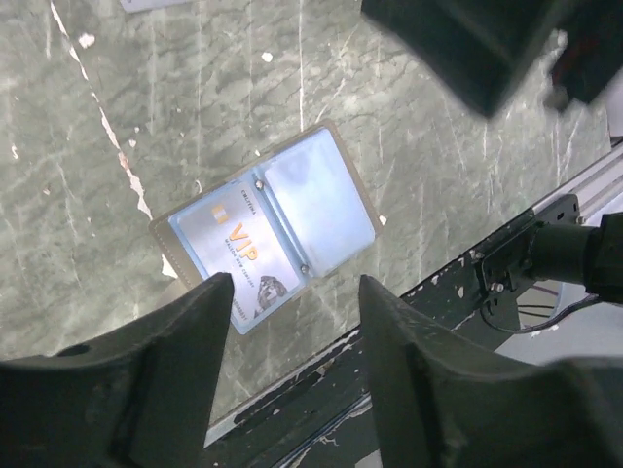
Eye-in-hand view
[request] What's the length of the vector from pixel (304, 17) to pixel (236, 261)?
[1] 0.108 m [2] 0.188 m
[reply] 2
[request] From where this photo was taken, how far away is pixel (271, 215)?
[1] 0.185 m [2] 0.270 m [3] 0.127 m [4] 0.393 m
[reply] 2
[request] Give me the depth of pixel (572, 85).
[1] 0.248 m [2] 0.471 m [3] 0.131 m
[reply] 3
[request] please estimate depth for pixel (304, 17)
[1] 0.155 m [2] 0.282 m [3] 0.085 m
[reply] 2
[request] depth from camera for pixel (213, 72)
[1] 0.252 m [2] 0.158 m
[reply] 1
